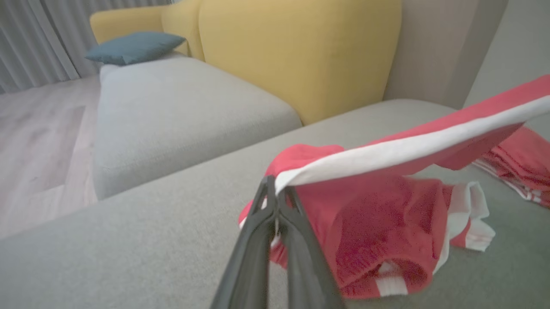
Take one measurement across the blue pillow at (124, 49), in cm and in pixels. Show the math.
Physical span ≈ 65.8 cm
Edges: (85, 57), (185, 38)
Span in pixels = √((185 - 85)² + (57 - 38)²) = 102 px
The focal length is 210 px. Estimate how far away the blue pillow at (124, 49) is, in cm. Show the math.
Depth = focal length · physical span / span in pixels = 210 · 65.8 / 102 = 135.5 cm
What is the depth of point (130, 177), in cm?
44.2
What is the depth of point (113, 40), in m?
1.322
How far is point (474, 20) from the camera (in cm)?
50.4
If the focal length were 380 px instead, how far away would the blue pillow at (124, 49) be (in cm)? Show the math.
Depth = focal length · physical span / span in pixels = 380 · 65.8 / 102 = 245.1 cm
